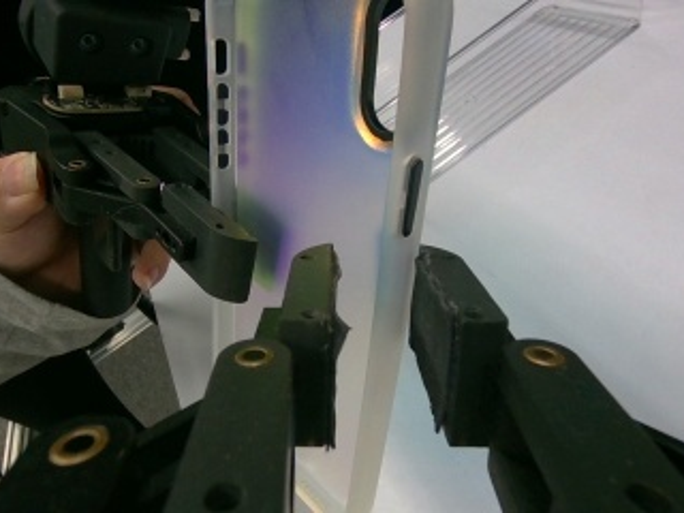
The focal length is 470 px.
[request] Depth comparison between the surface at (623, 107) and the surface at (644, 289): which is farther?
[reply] surface at (623, 107)
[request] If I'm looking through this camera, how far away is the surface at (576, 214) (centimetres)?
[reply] 26.2
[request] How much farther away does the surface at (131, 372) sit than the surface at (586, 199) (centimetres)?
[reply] 102.6
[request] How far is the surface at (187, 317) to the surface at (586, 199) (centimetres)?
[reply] 27.8
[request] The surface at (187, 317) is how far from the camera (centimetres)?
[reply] 34.5
